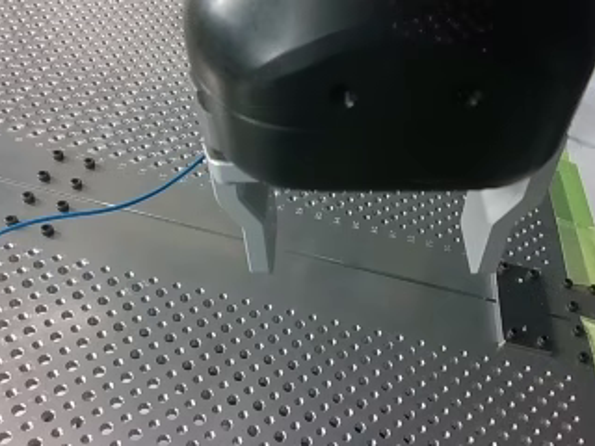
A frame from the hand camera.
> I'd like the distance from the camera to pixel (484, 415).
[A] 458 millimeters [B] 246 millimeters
A
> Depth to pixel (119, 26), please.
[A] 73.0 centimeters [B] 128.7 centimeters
A
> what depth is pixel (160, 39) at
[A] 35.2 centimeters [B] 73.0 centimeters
B
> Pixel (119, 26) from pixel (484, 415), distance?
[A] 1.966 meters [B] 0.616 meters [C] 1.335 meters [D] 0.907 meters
B
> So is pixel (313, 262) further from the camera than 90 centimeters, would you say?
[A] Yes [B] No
B
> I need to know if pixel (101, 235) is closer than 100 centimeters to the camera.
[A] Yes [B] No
A
